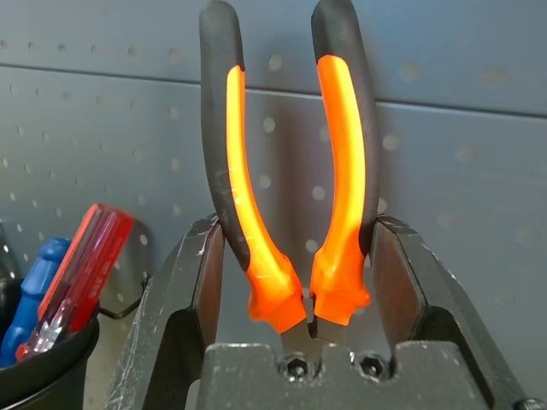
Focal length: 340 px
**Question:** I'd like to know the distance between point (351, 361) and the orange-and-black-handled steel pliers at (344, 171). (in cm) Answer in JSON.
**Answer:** {"result_cm": 6.9}

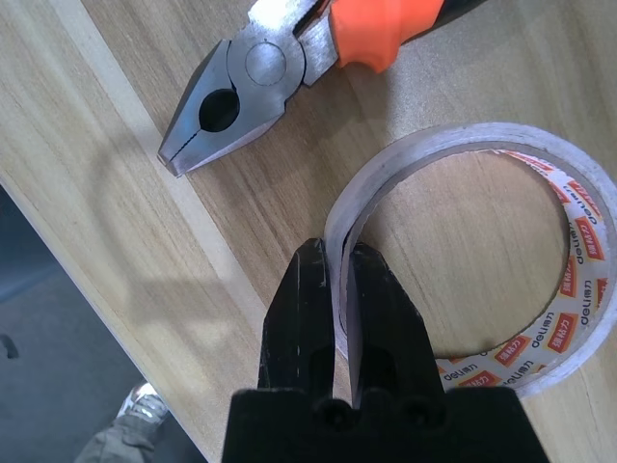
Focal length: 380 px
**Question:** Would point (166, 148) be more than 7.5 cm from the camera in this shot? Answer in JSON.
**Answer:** {"result": true}

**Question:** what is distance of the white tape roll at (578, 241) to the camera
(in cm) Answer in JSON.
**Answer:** {"result_cm": 11.8}

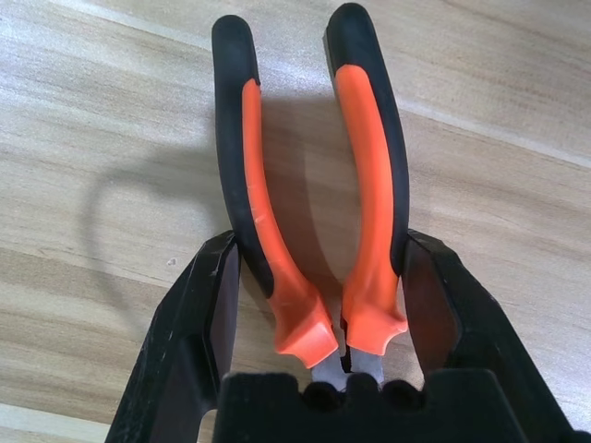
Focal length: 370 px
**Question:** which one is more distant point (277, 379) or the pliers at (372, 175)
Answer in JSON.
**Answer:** {"result": "pliers at (372, 175)"}

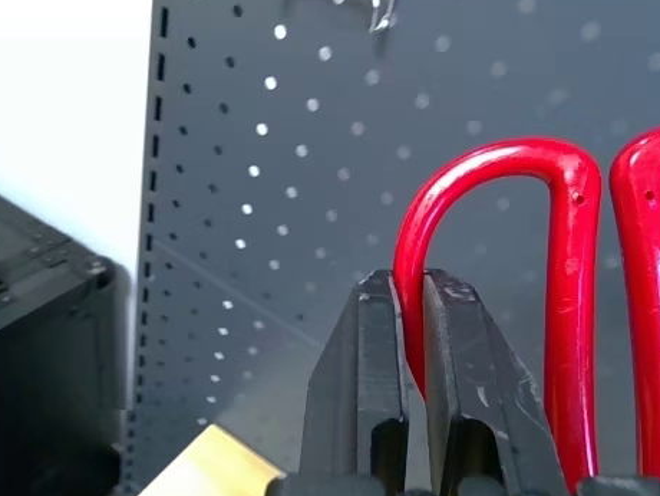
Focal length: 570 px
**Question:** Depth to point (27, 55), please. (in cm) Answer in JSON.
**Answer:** {"result_cm": 54.5}

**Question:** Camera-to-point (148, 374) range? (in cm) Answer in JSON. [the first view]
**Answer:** {"result_cm": 6.9}

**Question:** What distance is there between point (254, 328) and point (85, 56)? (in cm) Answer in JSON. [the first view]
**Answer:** {"result_cm": 17.4}

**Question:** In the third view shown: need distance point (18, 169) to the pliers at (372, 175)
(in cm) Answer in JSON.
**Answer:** {"result_cm": 10.9}

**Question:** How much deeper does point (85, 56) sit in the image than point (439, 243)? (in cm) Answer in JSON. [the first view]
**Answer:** {"result_cm": 4.9}

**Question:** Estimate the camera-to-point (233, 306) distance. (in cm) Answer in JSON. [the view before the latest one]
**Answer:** {"result_cm": 10.4}

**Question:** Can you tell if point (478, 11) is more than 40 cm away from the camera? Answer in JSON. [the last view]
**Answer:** {"result": false}

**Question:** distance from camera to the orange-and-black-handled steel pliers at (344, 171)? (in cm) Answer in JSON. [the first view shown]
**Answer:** {"result_cm": 12.0}

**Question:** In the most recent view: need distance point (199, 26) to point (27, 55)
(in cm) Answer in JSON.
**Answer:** {"result_cm": 35.7}

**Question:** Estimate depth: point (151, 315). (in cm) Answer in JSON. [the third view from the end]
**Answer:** {"result_cm": 12.7}

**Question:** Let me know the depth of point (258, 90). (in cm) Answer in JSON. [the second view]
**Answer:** {"result_cm": 9.3}

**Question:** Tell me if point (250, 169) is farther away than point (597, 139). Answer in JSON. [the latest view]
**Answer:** {"result": true}

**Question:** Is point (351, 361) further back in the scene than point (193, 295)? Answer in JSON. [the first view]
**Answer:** {"result": false}

